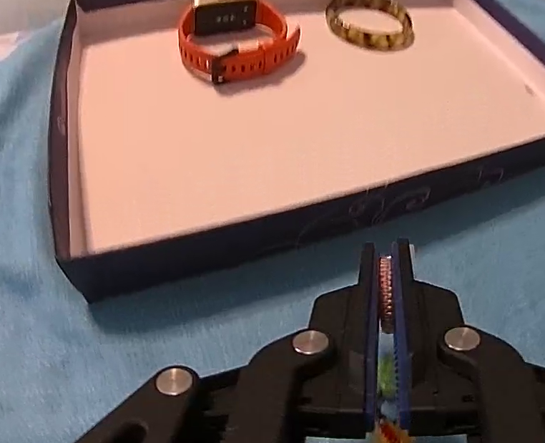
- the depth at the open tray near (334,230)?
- Around 17.8 centimeters.
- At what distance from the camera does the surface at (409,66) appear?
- Around 25.6 centimeters.
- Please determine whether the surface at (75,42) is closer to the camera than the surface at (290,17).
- Yep.
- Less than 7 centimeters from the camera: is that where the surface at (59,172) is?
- Nope.
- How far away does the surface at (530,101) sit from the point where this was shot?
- Around 24.5 centimeters.
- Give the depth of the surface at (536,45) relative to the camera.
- Around 24.6 centimeters.
